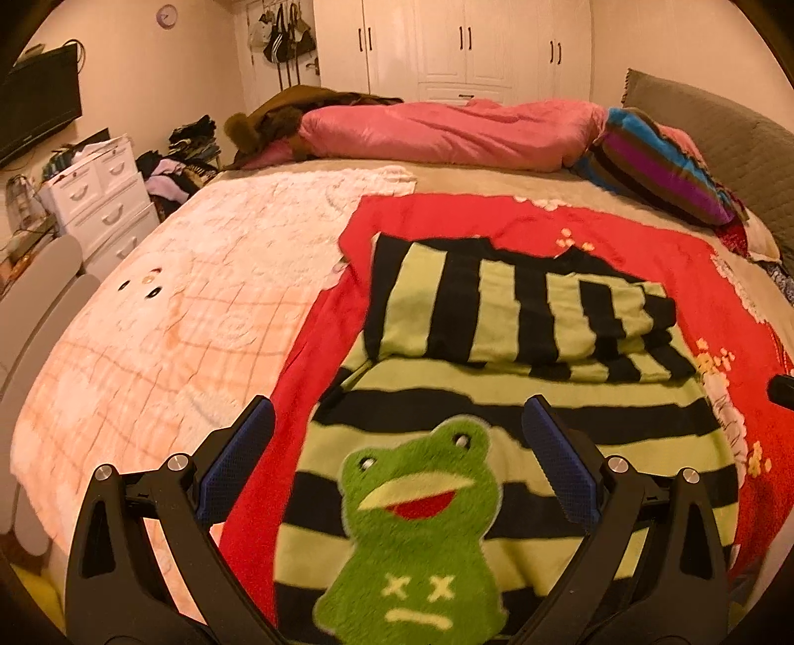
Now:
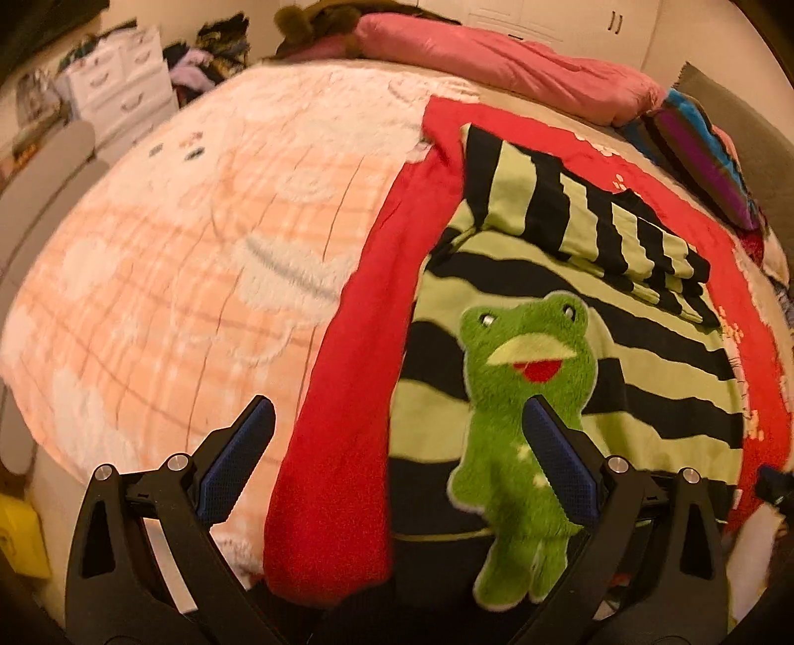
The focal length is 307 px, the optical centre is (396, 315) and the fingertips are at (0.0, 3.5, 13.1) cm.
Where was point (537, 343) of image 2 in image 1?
[417, 482]
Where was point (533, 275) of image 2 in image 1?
[428, 403]
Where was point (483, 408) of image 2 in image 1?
[362, 544]
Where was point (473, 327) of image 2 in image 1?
[351, 472]
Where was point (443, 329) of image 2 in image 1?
[323, 477]
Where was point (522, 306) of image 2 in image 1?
[403, 445]
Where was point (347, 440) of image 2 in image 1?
[250, 564]
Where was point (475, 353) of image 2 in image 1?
[350, 498]
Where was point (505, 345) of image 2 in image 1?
[377, 491]
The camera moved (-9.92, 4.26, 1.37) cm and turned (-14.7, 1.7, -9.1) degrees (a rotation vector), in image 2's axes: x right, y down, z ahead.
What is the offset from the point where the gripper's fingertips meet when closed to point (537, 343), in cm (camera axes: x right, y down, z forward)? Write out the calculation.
Match in image 1: (417, 482)
Lens distortion: too large to triangulate
Estimated depth ≈ 18.5 cm
Right of the camera ≈ 9.2 cm
Down from the camera ≈ 1.8 cm
From the fingertips = (right, down, depth) - fingertips = (9.2, 1.8, 18.5) - (0.0, 3.5, 13.1) = (9.2, -1.7, 5.4) cm
Between the fingers? no
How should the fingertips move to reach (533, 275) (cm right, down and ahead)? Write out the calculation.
Match in image 1: (428, 403)
Lens distortion: too large to triangulate
Estimated depth ≈ 22.8 cm
Right of the camera ≈ 11.0 cm
Down from the camera ≈ -3.2 cm
From the fingertips = (right, down, depth) - fingertips = (11.0, -3.2, 22.8) - (0.0, 3.5, 13.1) = (11.0, -6.7, 9.7) cm
Between the fingers? no
